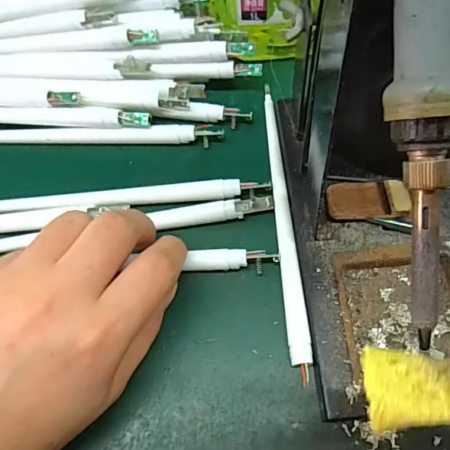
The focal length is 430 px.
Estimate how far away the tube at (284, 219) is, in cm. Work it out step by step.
Opposite edges: (272, 100), (305, 384)
True size: about 17.0 cm
Size in pixels = sqrt((305 - 272)^2 + (384 - 100)^2) = 286 px
Distance from the camera = focal length * true size / size in pixels = 430 * 17.0 / 286 = 25.6 cm
